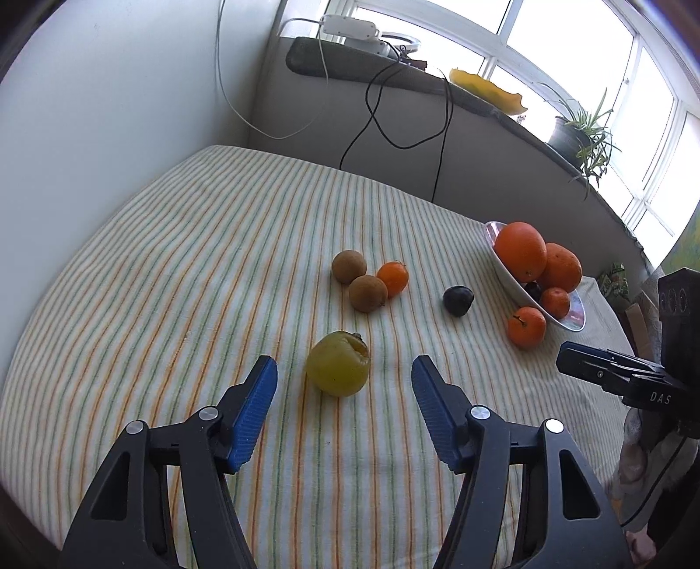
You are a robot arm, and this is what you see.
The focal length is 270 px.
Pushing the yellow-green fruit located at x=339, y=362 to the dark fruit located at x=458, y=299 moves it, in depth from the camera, farther
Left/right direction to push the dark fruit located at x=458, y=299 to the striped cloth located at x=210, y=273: left.
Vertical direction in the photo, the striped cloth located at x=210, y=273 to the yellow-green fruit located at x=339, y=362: down.
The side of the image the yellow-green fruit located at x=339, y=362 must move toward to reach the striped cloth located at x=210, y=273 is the left.
